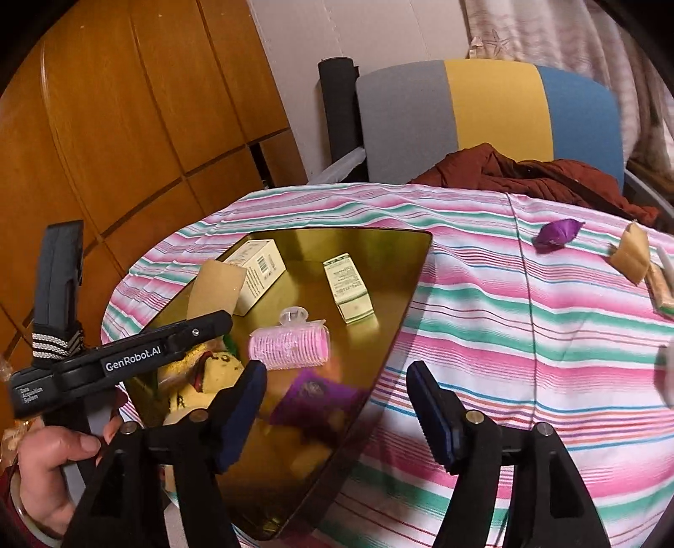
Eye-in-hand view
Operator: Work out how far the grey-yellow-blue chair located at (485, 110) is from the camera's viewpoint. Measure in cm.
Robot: 61.4 centimeters
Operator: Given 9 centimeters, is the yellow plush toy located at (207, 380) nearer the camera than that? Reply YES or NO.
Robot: NO
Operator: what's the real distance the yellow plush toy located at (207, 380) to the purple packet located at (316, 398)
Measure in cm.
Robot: 8.5 centimeters
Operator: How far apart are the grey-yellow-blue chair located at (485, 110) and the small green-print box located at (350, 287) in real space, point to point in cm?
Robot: 89.3 centimeters
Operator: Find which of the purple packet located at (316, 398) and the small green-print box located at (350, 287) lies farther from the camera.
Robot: The small green-print box
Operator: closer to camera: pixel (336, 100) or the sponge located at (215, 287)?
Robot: The sponge located at (215, 287)
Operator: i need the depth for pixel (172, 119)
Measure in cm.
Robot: 62.7 centimeters
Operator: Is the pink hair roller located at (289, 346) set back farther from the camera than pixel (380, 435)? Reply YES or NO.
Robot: YES
